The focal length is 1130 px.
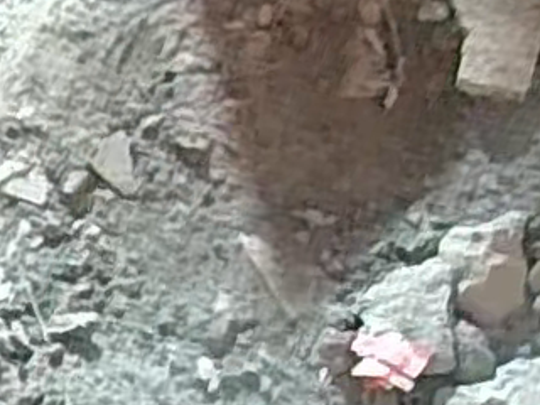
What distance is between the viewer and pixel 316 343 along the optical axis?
76.2cm

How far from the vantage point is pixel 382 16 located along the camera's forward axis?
0.899m

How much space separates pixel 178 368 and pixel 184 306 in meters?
0.055

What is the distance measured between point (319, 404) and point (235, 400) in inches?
2.30

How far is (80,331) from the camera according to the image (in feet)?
2.617

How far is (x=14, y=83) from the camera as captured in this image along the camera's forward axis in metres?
0.999

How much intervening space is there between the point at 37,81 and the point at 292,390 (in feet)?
1.300

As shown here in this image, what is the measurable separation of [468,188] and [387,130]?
3.12 inches

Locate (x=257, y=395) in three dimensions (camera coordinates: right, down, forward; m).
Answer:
(-0.009, 0.130, 0.761)

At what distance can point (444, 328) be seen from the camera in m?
0.737

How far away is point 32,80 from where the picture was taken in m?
0.992

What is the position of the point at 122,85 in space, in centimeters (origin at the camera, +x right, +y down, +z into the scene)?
(-12.5, -10.0, 95.0)

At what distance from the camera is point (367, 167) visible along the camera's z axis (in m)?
0.857

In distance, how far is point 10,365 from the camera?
30.19 inches

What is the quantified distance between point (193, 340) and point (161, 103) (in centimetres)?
22.2

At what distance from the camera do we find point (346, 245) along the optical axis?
32.09 inches

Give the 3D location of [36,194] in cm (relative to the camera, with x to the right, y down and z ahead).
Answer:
(-19.0, -0.6, 90.8)

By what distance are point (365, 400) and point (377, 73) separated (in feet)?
0.899
